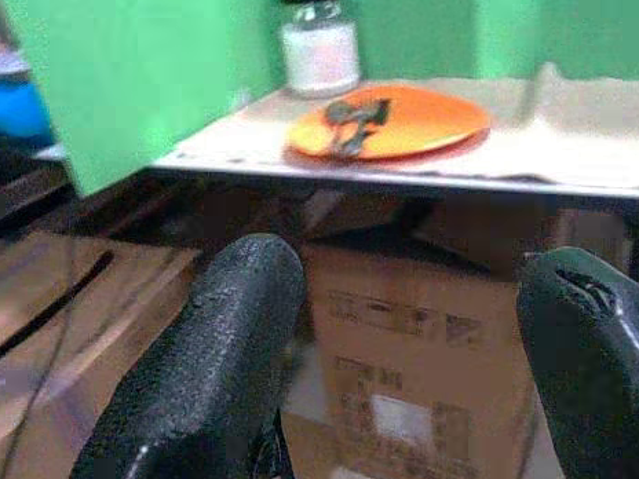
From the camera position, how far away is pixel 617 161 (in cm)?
48.6

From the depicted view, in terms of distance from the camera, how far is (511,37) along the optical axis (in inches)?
28.26

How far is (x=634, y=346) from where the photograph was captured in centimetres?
6.5

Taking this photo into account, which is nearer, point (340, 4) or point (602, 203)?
point (602, 203)

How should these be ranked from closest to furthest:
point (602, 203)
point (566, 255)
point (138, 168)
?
1. point (566, 255)
2. point (602, 203)
3. point (138, 168)

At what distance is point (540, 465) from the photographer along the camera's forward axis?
0.92 metres

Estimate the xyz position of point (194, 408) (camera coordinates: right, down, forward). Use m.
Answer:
(-0.013, 0.018, 0.061)

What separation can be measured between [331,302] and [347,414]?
21.8 cm

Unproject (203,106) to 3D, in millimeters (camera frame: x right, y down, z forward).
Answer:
(-141, -162, 689)

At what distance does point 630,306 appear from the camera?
0.233 feet

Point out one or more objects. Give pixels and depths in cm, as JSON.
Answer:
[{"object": "plate", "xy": [390, 123], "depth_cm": 63.3}]

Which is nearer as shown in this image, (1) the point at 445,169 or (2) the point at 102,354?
(1) the point at 445,169

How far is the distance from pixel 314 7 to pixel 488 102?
25.6cm

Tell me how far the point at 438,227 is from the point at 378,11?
1.054 feet

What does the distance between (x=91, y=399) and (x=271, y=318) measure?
60.0cm

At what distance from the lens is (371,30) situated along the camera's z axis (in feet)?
2.59

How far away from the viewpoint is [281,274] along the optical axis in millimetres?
90

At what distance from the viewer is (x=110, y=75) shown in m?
0.58
